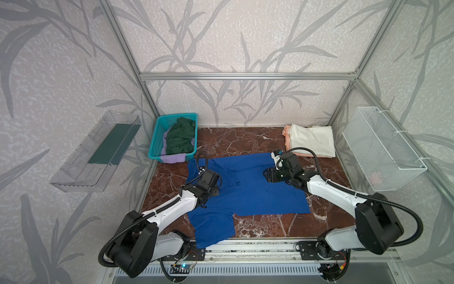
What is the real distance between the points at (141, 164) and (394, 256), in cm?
132.0
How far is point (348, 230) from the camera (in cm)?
53.9
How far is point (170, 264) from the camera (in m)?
0.72
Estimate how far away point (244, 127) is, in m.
1.25
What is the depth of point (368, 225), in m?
0.42
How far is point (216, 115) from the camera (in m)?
1.22
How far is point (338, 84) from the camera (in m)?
1.04
